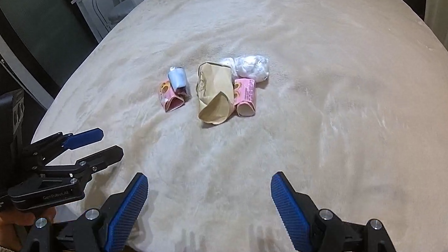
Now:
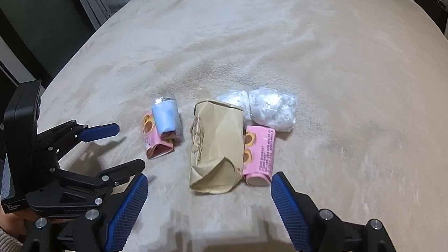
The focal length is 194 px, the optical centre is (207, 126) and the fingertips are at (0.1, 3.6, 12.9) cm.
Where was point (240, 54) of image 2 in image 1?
[228, 39]
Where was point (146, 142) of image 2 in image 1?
[165, 98]
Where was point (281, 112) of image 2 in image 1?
[257, 67]
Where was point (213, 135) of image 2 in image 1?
[212, 83]
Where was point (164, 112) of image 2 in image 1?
[176, 75]
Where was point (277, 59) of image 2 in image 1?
[255, 39]
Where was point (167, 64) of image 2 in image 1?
[175, 50]
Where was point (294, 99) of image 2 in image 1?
[265, 58]
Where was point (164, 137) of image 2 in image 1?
[177, 92]
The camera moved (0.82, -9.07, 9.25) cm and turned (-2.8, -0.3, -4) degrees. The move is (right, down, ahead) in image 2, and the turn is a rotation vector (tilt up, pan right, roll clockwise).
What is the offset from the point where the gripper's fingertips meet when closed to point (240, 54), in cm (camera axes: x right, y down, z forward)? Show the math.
Match in image 1: (228, 39)
Lens distortion: too large to triangulate
Estimated depth ≈ 29.0 cm
Right of the camera ≈ 5.2 cm
Down from the camera ≈ -11.4 cm
Offset = (right, down, depth) - fingertips = (5.2, -11.4, 29.0) - (0.1, 3.6, 12.9) = (5.1, -15.0, 16.1) cm
Between the fingers? no
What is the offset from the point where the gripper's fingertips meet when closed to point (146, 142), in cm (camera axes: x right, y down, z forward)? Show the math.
Match in image 1: (165, 98)
Lens distortion: small
With the camera's turn undone = (165, 98) rotated by (2.8, 0.3, 4) degrees = (168, 85)
Parallax in y = 85 - 142 = -57 px
Pixels from centre = 85 - 126 = -41 px
Depth = (focal length * move down - pixels from centre * move ahead) / parallax = (194 * (-9.07) - (-41) * 9.25) / (-57) = (-1759.58 - (-379.25)) / (-57) = -1380.33 / (-57) = 24.2 cm
Right of the camera ≈ -7.9 cm
Down from the camera ≈ 2.1 cm
Offset = (right, down, depth) - fingertips = (-7.9, 2.1, 24.2) - (0.1, 3.6, 12.9) = (-8.0, -1.5, 11.3) cm
Between the fingers? no
